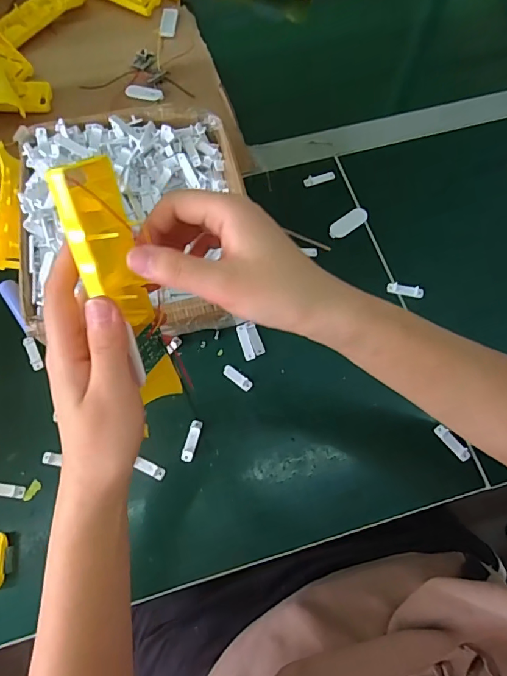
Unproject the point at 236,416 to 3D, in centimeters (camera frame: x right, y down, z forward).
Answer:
(-1.6, 7.4, 42.8)

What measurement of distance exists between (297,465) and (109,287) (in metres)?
0.238

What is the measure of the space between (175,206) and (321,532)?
30.4cm

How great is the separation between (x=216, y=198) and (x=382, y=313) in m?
0.114

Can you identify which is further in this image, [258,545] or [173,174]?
[173,174]

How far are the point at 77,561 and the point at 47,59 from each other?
2.050 feet

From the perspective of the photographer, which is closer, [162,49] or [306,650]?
[306,650]

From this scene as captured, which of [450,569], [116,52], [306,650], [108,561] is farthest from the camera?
[116,52]

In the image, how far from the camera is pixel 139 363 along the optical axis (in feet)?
0.854

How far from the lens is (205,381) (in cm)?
44.1

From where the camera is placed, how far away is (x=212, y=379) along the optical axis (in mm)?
441

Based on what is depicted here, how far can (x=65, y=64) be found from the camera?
0.597m

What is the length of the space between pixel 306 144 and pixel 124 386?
1.375 ft

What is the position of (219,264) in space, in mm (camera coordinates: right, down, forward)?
(-18, -39, 238)

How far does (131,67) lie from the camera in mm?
602

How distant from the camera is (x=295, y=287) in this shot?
0.792 feet

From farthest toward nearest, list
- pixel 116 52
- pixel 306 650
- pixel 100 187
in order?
1. pixel 116 52
2. pixel 306 650
3. pixel 100 187

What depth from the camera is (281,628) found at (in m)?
0.412

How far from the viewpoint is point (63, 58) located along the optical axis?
1.980ft

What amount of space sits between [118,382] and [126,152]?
0.984 ft

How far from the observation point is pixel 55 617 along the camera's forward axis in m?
0.263

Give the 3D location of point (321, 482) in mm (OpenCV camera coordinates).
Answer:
(61, 130, 407)

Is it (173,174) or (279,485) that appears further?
(173,174)
